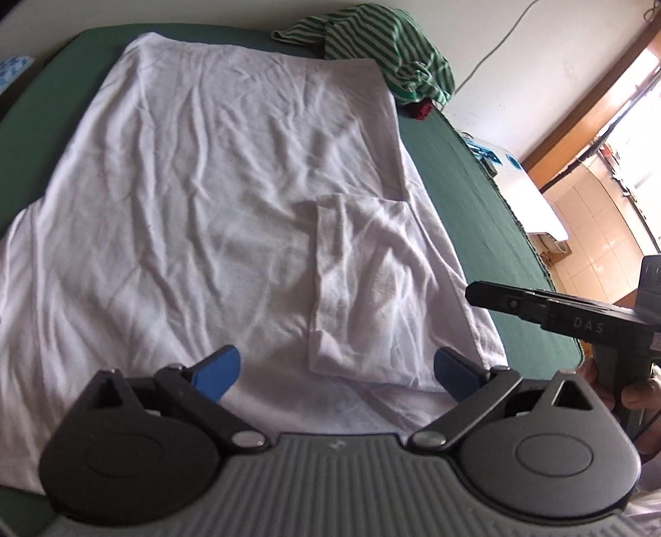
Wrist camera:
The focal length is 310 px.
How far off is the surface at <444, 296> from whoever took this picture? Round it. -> Approximately 26 centimetres.
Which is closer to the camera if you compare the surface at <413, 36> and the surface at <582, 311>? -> The surface at <582, 311>.
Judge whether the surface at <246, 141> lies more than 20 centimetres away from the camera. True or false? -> True.
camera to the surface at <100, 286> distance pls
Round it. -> Approximately 16 centimetres.
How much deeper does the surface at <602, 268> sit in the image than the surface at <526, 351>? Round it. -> Approximately 148 centimetres.
